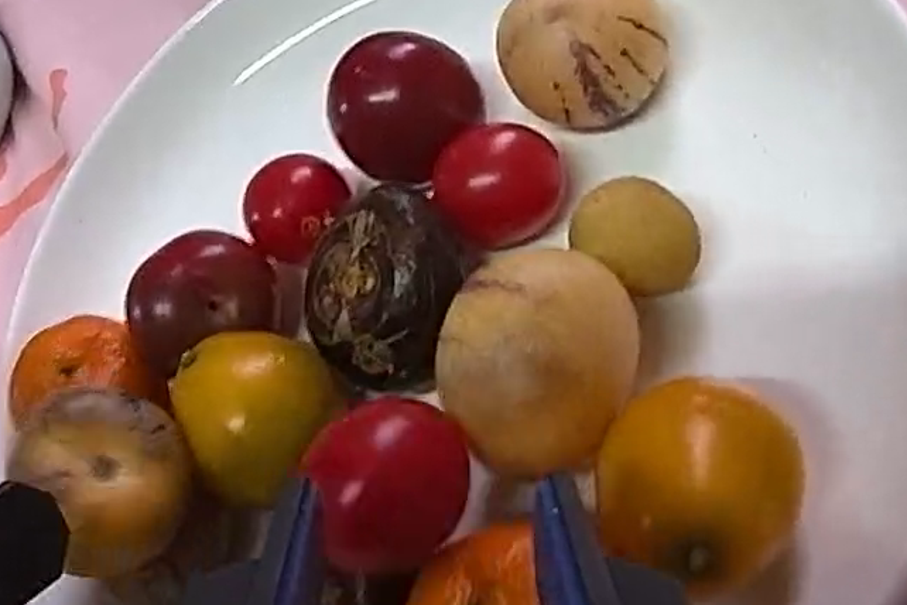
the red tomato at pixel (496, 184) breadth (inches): 1
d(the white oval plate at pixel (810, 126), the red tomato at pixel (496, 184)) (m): 0.07
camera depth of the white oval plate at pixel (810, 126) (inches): 7
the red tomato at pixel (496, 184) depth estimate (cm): 19
